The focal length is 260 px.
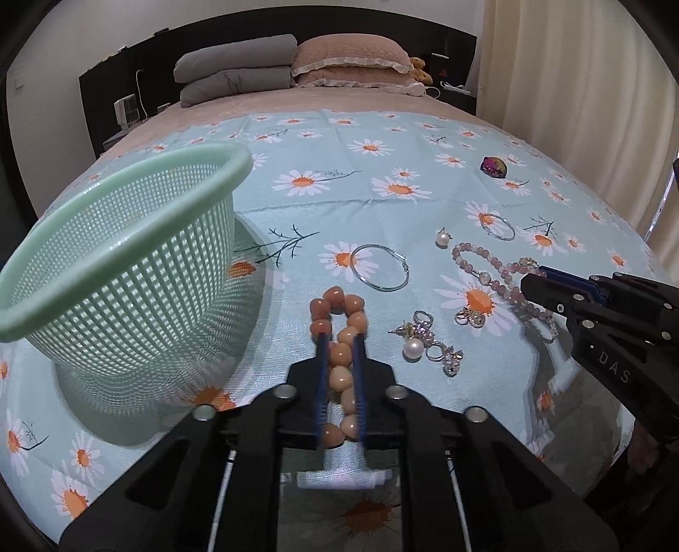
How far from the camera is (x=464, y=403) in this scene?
0.118 metres

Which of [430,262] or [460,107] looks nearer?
[430,262]

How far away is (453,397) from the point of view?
0.121m

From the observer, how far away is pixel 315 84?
3.588 ft

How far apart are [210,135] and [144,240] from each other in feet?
1.607

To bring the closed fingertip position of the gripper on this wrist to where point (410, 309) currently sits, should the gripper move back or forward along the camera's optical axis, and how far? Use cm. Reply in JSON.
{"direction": "forward", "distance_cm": 2.9}

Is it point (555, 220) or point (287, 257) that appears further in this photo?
point (555, 220)

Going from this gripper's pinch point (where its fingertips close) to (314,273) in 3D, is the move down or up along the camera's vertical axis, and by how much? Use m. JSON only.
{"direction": "up", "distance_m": 0.037}

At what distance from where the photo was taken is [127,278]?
0.215 ft

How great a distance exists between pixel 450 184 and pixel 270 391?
0.303 m

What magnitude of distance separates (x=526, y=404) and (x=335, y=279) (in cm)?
15.0

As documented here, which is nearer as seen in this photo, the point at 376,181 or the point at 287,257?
the point at 287,257

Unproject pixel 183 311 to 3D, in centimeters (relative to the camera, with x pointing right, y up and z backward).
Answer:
(-7.3, -1.7, -10.7)

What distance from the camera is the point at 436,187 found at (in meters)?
0.278

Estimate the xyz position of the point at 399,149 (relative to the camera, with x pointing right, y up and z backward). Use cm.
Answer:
(9.0, 19.1, -35.5)

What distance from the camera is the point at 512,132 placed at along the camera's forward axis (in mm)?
1110

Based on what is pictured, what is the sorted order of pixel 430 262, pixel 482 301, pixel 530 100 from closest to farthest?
pixel 482 301 → pixel 430 262 → pixel 530 100

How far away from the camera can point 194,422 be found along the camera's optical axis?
0.060 metres

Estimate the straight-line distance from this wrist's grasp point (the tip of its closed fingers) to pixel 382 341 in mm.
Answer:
28

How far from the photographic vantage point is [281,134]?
0.380 m

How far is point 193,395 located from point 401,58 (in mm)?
1581

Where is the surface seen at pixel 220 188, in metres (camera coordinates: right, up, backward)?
(-0.046, 0.034, -0.090)

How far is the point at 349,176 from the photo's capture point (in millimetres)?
278

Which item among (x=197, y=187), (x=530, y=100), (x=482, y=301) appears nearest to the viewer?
(x=197, y=187)

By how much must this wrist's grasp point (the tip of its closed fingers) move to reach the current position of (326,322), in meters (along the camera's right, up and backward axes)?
(-0.007, 0.010, -0.009)

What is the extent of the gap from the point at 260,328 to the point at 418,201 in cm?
19.5

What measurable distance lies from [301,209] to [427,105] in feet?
2.777
